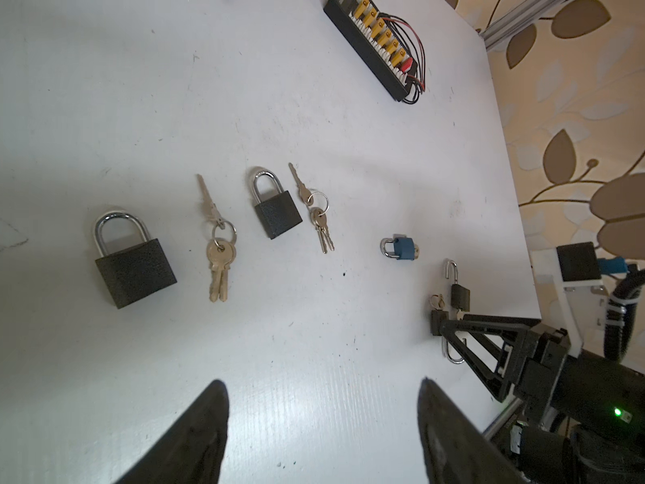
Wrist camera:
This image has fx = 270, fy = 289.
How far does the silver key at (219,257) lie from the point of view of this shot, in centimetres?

19.1 centimetres or so.

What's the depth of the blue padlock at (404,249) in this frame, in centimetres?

It's roughly 31.0 centimetres from the lens.

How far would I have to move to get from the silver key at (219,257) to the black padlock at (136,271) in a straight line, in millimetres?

I get 50 millimetres.

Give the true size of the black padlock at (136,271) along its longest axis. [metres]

That's around 0.052 metres.

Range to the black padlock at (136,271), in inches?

Close to 6.1 inches.

